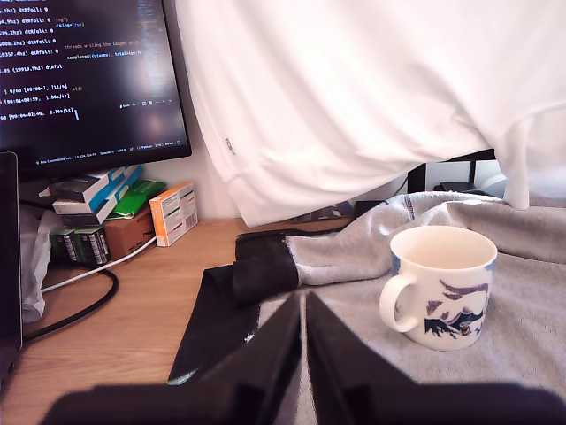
<question>In this picture, how far from the camera is the cup?</question>
<answer>Approx. 302 millimeters.</answer>
<question>For a two-finger grasp, how wide is the cup?</question>
<answer>Approx. 76 millimeters.</answer>
<question>What distance is the monitor from the camera at?</question>
<answer>Approx. 488 millimeters.</answer>
